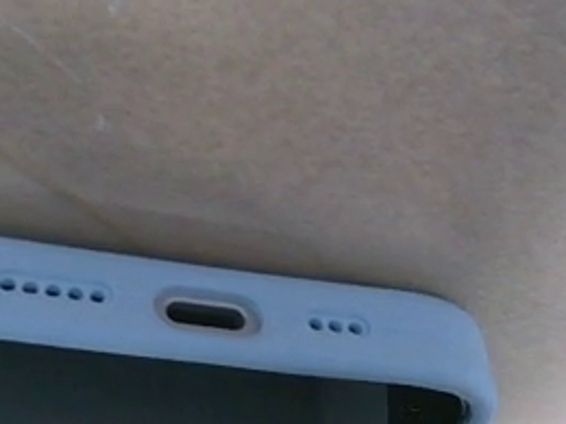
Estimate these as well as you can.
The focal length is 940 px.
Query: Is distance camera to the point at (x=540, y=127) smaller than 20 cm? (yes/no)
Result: yes
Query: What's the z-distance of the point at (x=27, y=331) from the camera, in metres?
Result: Somewhere near 0.092 m.
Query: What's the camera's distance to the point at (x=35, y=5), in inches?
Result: The depth is 3.0 in.
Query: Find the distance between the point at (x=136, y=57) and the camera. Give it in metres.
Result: 0.081 m or so.
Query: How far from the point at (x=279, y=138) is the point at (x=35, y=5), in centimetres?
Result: About 2.6 cm apart.
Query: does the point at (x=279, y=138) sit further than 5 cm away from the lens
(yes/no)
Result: yes
